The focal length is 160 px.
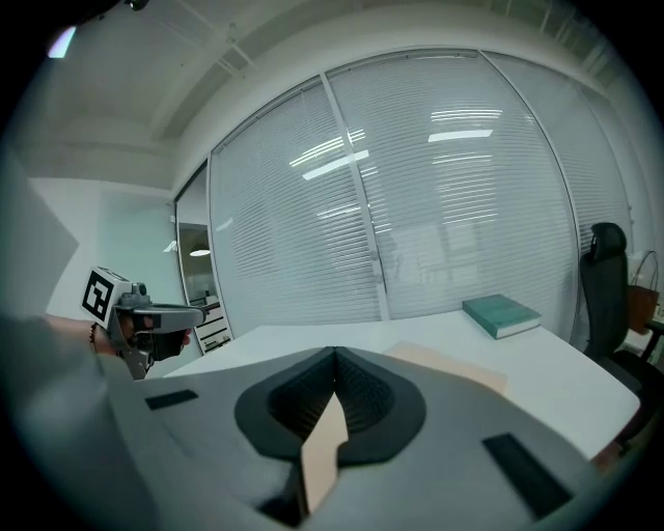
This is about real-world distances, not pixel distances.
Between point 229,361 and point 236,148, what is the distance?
1353 millimetres

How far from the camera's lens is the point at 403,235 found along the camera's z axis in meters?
0.59

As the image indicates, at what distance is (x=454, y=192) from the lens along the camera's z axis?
500 millimetres

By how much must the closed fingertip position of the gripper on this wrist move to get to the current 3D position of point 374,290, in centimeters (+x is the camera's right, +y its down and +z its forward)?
(17.8, 4.4, 53.8)

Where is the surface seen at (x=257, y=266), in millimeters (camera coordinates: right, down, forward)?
(-437, -11, 854)

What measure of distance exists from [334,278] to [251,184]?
30.62 inches

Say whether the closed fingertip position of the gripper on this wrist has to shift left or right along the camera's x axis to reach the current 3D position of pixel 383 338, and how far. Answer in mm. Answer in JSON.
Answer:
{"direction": "right", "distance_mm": 176}

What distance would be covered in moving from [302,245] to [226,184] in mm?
815

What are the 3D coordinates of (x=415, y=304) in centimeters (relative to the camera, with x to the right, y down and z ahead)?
(33.4, 14.9, 58.7)

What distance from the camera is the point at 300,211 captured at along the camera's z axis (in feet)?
2.42

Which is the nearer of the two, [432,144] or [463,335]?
[463,335]

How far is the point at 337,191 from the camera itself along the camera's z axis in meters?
0.67

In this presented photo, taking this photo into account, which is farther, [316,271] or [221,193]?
[221,193]

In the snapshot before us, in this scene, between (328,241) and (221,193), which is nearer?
(328,241)

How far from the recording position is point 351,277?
67.5 cm

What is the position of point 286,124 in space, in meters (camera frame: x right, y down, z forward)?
(-0.281, -0.868, 0.733)

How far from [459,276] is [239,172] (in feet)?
4.51

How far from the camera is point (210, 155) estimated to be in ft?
3.20

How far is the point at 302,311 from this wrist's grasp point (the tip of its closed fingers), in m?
0.70

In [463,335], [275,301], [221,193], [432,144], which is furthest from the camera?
[221,193]

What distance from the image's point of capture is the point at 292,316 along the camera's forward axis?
2.613 ft

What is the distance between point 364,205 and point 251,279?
75.0 cm

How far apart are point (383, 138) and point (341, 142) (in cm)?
19.6

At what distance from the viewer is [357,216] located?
0.65 meters

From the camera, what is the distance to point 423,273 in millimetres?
571

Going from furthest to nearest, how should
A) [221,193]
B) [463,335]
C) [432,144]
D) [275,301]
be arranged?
1. [221,193]
2. [275,301]
3. [432,144]
4. [463,335]

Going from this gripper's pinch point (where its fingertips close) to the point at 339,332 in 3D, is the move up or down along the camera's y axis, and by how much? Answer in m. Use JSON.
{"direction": "down", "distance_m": 0.206}
